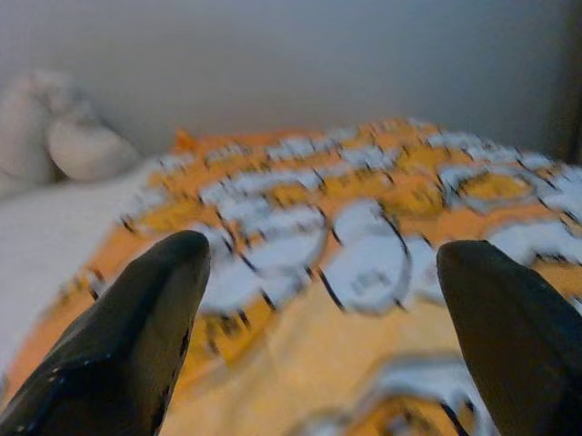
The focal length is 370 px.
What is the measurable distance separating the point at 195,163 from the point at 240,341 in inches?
29.35

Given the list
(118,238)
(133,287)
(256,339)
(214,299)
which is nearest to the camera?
(133,287)

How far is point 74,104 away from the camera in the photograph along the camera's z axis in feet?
3.356

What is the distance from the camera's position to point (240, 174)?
85.1 centimetres

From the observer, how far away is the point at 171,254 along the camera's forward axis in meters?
0.084

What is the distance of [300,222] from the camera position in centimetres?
56.4

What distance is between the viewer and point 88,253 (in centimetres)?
59.7

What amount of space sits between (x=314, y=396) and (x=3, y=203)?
3.464 ft

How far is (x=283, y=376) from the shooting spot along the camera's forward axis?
0.293 metres

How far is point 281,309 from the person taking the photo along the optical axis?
0.373 meters

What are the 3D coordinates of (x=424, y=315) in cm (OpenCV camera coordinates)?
(11.6, 8.7, 32.7)

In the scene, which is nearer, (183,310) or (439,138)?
(183,310)

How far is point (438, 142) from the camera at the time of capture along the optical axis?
2.791 ft

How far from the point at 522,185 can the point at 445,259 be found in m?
0.561

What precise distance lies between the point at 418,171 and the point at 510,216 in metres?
0.239

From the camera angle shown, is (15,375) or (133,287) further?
(15,375)

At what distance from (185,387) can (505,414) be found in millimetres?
277

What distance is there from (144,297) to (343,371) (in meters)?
0.252

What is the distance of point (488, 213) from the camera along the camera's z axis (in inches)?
19.52

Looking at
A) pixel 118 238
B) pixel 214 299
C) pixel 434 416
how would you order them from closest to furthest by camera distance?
pixel 434 416
pixel 214 299
pixel 118 238

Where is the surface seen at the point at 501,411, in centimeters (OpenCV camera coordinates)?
(4.2, 3.9, 7.4)

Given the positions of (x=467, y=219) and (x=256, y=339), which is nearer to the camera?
(x=256, y=339)

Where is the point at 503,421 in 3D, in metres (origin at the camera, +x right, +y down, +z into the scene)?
(0.042, 0.041, 0.073)
